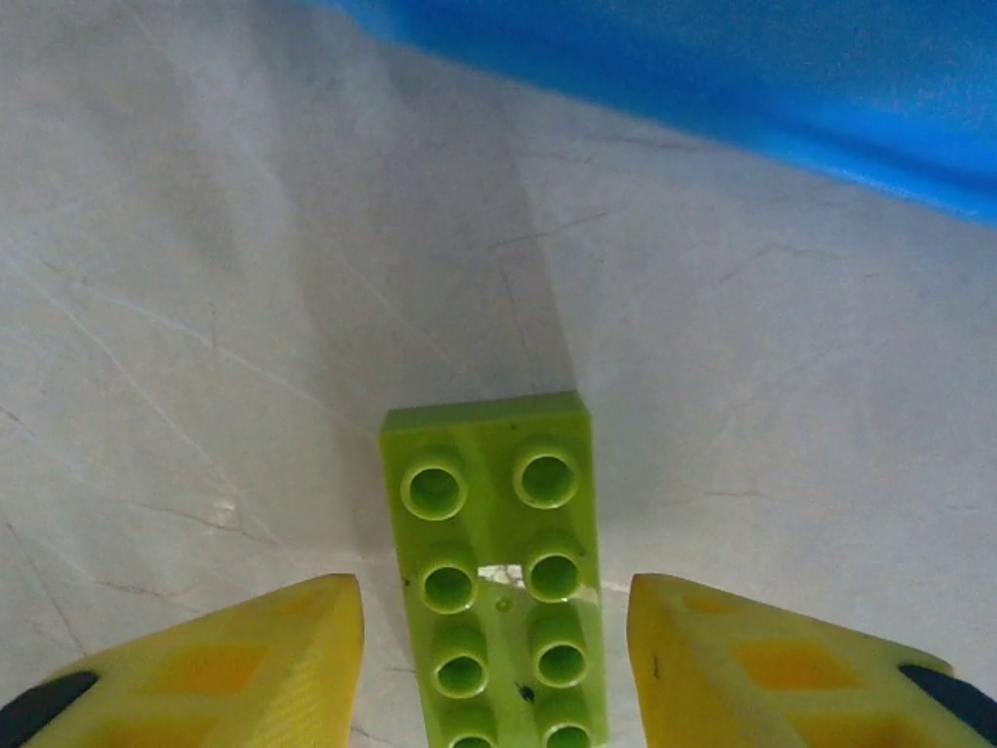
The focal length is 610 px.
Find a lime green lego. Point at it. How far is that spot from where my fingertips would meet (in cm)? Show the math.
Where the fingertips would meet: pixel (494, 607), depth ≈ 9.3 cm
Lime green lego: pixel (489, 479), depth ≈ 9.1 cm
Ahead = object depth - fingertip depth = 9.1 - 9.3 = -0.2 cm
Right of the fingertips ≈ -0.1 cm
Down from the fingertips ≈ -2.0 cm
Total distance = sqrt(ahead^2 + right^2 + down^2) = sqrt((-0.2)^2 + (-0.1)^2 + (-2.0)^2) = 2.0 cm
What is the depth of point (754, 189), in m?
0.09
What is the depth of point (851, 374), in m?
0.10
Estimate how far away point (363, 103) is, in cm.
8.5
